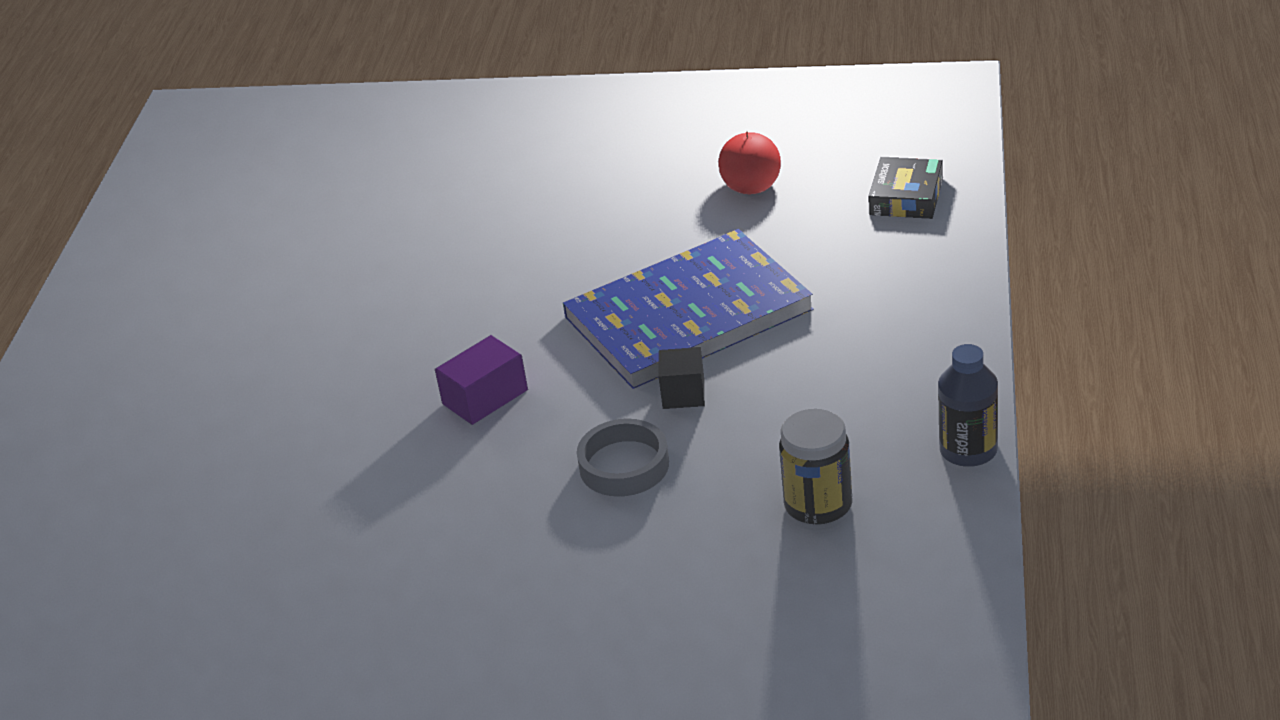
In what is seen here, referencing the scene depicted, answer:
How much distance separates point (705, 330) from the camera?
219.7cm

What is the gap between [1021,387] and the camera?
3.396 meters

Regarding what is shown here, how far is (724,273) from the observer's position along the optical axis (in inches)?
89.56

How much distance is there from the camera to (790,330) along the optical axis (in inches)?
87.27

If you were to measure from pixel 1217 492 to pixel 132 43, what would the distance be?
272.5 cm

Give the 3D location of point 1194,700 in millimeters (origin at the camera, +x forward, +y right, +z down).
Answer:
(2835, 771, 474)

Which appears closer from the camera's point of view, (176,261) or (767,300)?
(767,300)

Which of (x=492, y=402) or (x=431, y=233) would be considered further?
(x=431, y=233)

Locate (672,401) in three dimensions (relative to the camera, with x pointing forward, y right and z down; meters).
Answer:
(2.128, 0.034, 0.043)

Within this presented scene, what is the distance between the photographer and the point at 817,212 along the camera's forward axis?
93.94 inches

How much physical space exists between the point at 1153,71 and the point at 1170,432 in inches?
43.89

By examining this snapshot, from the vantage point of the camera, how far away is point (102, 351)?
7.617 ft

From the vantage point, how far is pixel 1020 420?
3.332m

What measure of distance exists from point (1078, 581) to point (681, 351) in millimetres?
1138

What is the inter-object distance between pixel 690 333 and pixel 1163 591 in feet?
3.740

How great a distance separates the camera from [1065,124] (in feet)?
13.128

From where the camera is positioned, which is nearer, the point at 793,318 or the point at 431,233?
the point at 793,318
